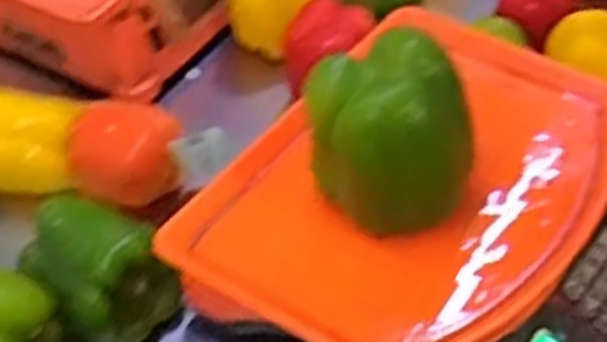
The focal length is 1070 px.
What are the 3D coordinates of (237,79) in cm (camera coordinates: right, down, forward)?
(-6.1, -8.5, 101.6)

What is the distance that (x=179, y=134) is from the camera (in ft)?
2.825

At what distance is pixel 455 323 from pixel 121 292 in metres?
0.252

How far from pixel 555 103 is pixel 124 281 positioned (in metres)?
0.329

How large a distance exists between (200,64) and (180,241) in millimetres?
354

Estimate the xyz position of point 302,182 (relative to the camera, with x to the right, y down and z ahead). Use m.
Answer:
(0.000, 0.007, 0.694)

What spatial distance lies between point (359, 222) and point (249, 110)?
14.50 inches

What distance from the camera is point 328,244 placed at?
27.02 inches

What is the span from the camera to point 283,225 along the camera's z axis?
27.01 inches

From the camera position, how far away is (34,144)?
2.854ft

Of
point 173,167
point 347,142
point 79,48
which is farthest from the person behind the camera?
point 79,48

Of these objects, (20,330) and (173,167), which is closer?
(20,330)

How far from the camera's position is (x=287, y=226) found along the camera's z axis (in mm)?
686

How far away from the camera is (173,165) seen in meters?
0.846

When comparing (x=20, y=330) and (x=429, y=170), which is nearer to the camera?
(x=429, y=170)

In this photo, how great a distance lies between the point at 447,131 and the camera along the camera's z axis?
63.4 cm

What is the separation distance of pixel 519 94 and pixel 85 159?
0.332m

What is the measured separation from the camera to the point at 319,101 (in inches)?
25.16

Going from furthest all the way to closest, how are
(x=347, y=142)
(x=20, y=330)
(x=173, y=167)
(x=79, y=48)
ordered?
(x=79, y=48) → (x=173, y=167) → (x=20, y=330) → (x=347, y=142)

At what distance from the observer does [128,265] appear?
0.740 m

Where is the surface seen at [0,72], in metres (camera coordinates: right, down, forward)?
(-0.297, -0.097, 1.086)

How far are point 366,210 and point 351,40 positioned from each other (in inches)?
10.33

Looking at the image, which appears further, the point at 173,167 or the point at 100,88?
the point at 100,88
